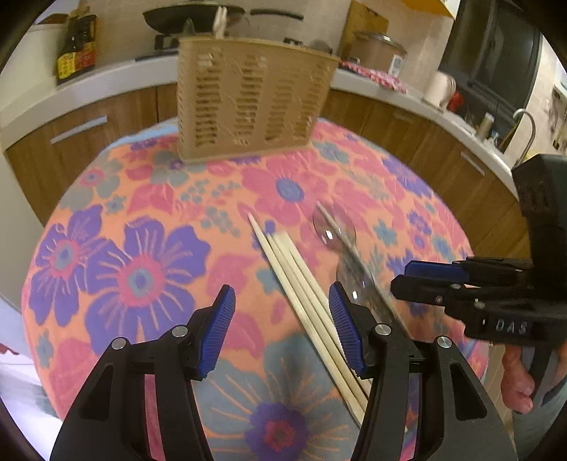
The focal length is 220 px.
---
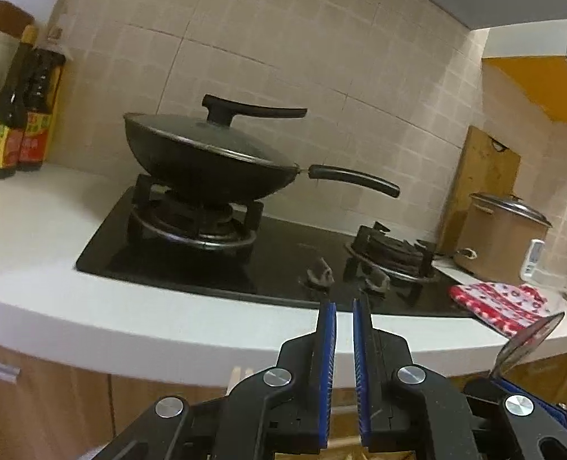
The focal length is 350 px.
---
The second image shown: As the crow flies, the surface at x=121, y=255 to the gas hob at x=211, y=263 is 12.3 centimetres.
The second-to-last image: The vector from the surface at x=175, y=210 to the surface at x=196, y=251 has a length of 5.2 centimetres.
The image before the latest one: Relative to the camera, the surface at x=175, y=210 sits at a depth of 18.2 centimetres.
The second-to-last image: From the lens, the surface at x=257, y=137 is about 24.4 centimetres away.
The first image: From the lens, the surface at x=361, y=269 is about 18.7 centimetres away.
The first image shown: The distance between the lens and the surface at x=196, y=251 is 16.2 centimetres.
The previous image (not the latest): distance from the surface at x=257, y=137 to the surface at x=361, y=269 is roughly 19.0 centimetres
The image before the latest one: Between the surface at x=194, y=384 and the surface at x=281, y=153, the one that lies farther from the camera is the surface at x=281, y=153.
